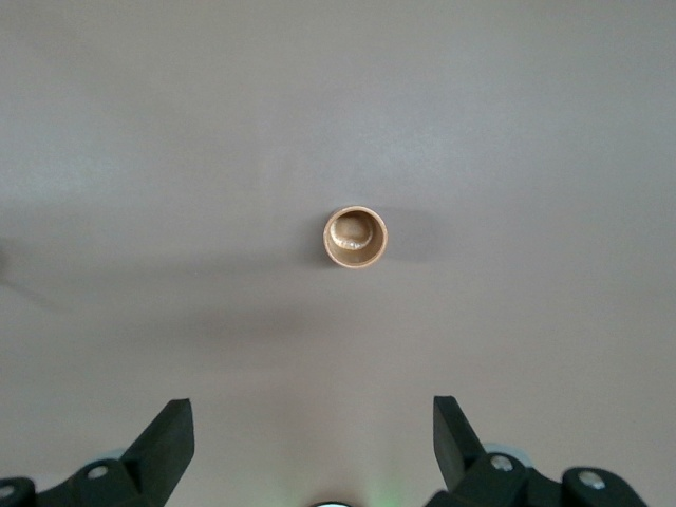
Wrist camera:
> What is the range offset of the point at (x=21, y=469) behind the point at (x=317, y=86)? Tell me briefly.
The point at (x=21, y=469) sits 10.4 centimetres further back.
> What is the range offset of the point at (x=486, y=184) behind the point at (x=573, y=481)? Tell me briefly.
The point at (x=486, y=184) sits 54.3 centimetres further back.
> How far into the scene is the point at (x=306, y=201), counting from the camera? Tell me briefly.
About 64.3 centimetres.
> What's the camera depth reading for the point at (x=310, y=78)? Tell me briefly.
It's 61.3 centimetres away.
